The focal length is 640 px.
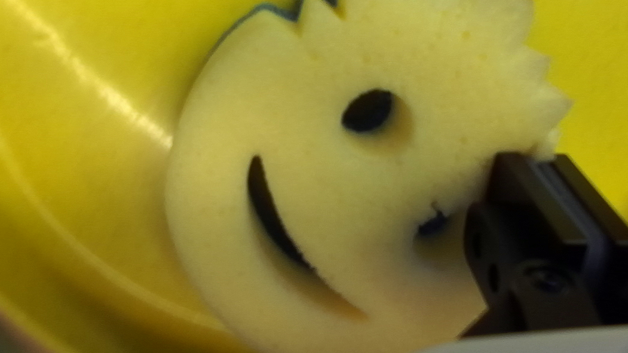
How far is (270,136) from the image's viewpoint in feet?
0.52

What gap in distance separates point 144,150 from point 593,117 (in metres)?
0.14

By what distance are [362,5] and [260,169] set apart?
47 mm

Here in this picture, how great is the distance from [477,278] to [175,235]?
0.08 m

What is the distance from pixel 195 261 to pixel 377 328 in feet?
0.17

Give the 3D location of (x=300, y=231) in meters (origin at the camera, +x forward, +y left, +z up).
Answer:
(0.163, 0.004, -0.014)

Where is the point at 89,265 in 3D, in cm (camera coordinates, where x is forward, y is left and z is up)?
(18.9, 6.8, -2.7)

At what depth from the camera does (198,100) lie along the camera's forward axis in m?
0.16

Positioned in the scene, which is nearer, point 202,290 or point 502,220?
point 502,220

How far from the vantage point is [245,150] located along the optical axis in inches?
6.23

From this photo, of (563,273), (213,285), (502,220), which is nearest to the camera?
(563,273)

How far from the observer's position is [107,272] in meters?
0.19

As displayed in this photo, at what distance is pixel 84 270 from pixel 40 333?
0.076 ft

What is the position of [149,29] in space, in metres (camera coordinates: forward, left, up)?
(0.172, 0.045, 0.040)

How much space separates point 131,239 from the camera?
19.1 centimetres

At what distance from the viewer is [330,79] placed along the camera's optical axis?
0.15 m

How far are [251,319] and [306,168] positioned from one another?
0.148 ft

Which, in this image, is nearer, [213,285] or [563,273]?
[563,273]

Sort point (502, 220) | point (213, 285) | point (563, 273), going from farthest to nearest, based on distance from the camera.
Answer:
1. point (213, 285)
2. point (502, 220)
3. point (563, 273)

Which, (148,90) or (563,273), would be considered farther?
(148,90)

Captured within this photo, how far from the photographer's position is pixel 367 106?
16.6 centimetres

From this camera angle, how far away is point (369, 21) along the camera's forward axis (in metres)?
0.15

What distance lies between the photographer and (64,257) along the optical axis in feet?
0.61
